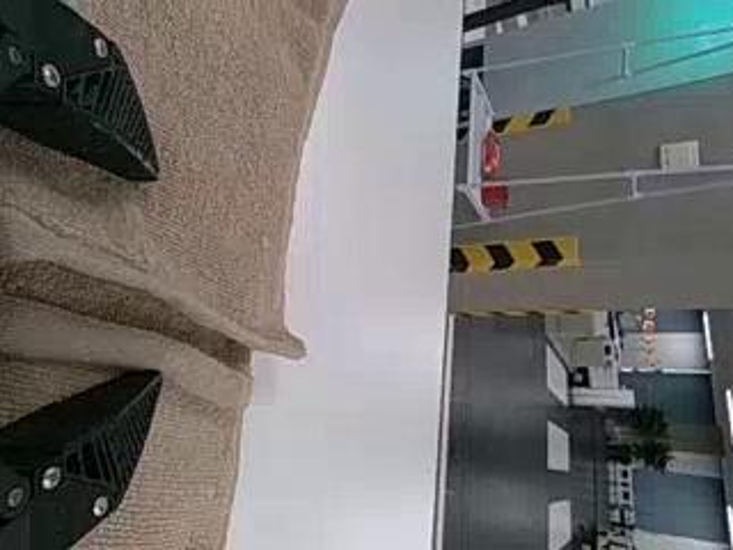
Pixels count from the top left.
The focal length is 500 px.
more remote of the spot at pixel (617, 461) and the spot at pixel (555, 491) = The spot at pixel (617, 461).
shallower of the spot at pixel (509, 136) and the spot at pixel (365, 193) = The spot at pixel (365, 193).
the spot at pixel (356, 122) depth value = 38 cm.
